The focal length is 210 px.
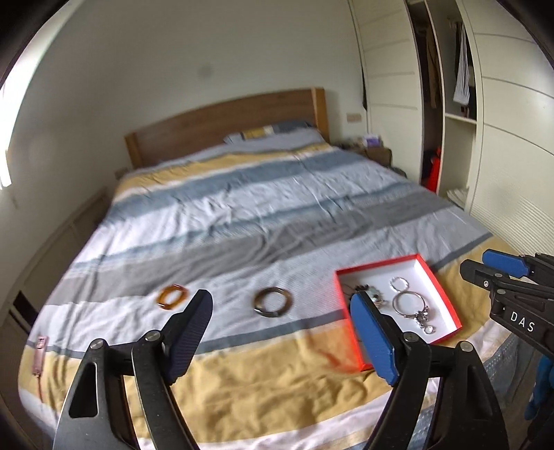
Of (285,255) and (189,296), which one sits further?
(285,255)

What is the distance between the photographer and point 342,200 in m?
0.737

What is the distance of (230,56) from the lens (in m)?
1.320

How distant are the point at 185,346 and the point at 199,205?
0.890 meters

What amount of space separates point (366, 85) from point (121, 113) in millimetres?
2374

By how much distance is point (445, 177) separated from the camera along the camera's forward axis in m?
1.259

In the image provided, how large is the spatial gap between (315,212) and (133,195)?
1.204m

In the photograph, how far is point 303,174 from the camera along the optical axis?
102.2 cm

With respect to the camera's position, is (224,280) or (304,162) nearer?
(224,280)

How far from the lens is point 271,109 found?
5.280 feet

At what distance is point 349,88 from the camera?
1654mm

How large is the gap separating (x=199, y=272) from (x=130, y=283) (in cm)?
24.0

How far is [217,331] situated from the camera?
37.0cm

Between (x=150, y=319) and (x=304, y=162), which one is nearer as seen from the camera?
(x=150, y=319)

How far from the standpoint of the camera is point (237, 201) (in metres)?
0.868

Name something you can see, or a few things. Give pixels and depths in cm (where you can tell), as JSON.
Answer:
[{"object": "dark brown bangle", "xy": [274, 301]}, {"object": "amber bangle", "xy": [173, 296]}, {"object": "red box", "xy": [377, 265], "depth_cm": 41.5}]

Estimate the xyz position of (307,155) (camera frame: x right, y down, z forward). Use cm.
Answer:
(17.3, -53.3, 133.9)

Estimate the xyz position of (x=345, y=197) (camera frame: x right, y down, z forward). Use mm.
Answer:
(236, -140, 757)
